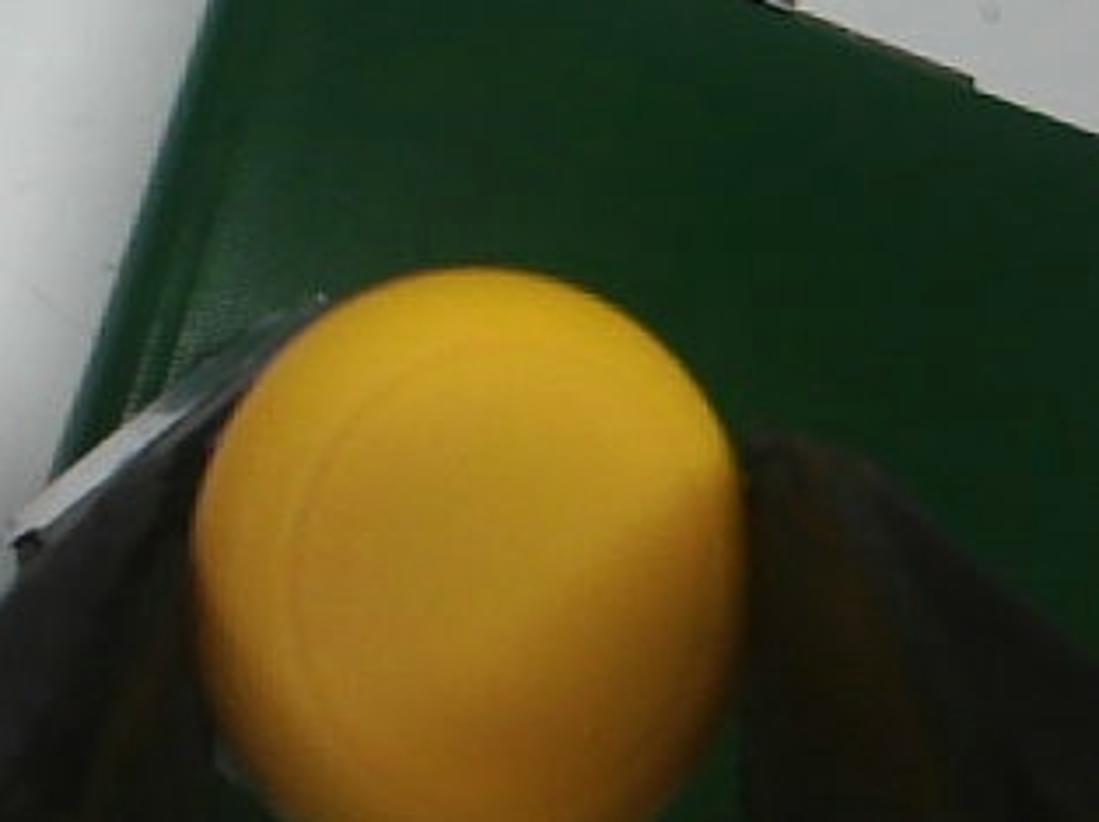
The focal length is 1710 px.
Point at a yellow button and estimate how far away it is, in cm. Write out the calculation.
Pixel: (463, 575)
Opposite edges: (194, 584), (743, 584)
Apparent size = 743 - 194 = 549 px
True size ~ 3.7 cm
Depth = focal length * true size / apparent size = 1710 * 3.7 / 549 = 11.5 cm
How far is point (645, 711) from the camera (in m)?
0.11
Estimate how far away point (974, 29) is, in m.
0.34
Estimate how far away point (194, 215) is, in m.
0.22
